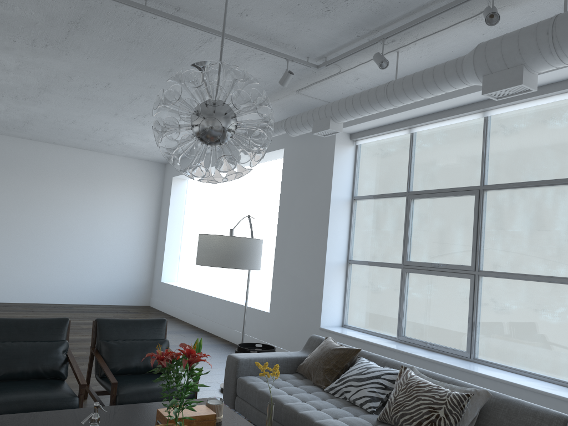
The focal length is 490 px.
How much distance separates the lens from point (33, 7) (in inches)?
160

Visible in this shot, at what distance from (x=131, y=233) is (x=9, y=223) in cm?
237

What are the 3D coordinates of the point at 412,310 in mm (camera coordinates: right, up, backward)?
(4032, -3044, -15380)

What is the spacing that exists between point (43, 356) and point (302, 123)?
128 inches

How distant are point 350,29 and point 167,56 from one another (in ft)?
6.31

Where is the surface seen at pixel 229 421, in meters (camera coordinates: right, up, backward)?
(-0.31, -1.19, -2.81)

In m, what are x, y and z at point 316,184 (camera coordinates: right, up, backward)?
(0.40, 0.35, -6.12)

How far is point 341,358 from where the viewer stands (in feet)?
12.5

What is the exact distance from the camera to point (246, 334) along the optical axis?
7.16m

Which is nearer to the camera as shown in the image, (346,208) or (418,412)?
(418,412)

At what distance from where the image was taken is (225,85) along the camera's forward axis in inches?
95.0

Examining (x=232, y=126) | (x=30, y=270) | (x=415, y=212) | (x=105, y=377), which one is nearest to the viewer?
(x=232, y=126)

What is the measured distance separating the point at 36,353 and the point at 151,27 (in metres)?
2.81

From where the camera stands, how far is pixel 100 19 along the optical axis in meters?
4.16

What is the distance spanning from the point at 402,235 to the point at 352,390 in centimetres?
1242

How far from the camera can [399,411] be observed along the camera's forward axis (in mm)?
2904

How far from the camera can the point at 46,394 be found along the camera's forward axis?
328 centimetres

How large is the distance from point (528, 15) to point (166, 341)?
153 inches

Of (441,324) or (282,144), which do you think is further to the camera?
(441,324)

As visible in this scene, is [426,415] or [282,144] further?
[282,144]

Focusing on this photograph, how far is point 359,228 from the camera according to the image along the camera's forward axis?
47.1ft

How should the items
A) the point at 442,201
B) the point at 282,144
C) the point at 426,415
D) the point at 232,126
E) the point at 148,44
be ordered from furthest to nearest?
the point at 442,201, the point at 282,144, the point at 148,44, the point at 426,415, the point at 232,126

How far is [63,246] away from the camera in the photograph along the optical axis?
10090 millimetres
